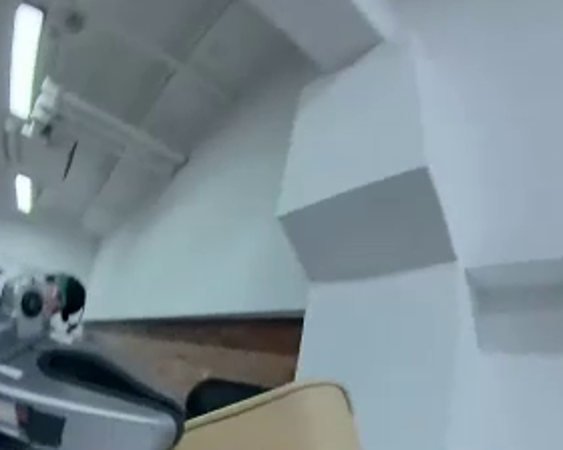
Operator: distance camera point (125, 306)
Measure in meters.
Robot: 2.32
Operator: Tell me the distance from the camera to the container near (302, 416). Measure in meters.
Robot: 0.13
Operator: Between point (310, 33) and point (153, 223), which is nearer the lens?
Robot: point (310, 33)
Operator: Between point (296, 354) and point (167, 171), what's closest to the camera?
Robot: point (296, 354)
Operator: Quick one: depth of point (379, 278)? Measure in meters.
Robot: 0.71
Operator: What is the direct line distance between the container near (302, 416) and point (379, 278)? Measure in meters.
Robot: 0.63
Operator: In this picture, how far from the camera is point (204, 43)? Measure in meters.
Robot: 2.00
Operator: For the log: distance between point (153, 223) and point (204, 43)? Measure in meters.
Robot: 1.49
